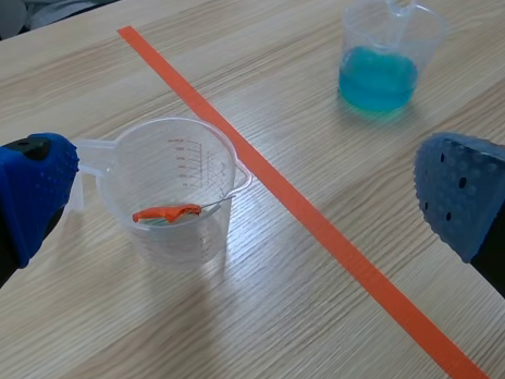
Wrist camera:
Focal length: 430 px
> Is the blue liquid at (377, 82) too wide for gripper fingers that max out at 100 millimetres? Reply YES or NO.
NO
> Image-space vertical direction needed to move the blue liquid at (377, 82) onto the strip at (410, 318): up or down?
down
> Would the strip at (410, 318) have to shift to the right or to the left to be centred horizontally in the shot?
left
